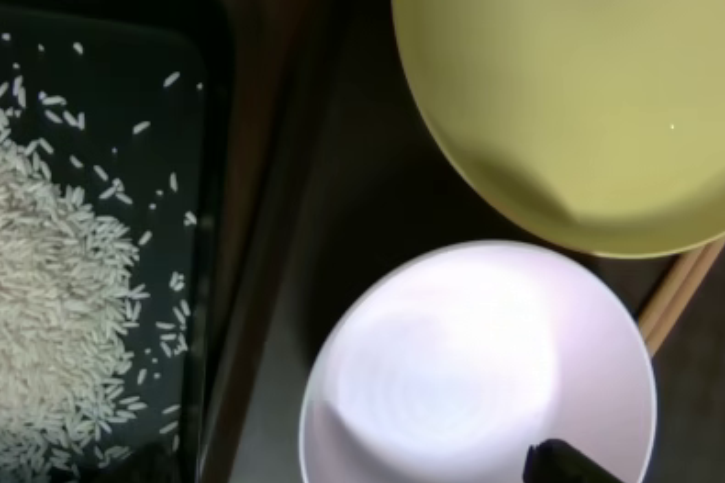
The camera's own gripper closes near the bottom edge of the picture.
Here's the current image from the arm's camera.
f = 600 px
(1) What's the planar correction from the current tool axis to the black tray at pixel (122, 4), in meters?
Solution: 0.08 m to the left and 0.06 m up.
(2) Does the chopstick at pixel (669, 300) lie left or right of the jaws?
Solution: Right.
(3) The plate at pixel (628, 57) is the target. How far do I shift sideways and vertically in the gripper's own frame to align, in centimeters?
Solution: 11 cm to the right and 4 cm up.
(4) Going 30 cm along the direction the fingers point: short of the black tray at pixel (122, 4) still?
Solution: Nope.
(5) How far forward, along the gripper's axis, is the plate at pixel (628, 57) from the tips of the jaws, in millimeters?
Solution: Approximately 177 mm.
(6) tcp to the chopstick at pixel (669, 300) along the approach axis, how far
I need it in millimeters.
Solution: Approximately 145 mm.
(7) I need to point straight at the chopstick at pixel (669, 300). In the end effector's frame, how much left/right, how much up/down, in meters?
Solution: 0.13 m to the right and 0.05 m down.
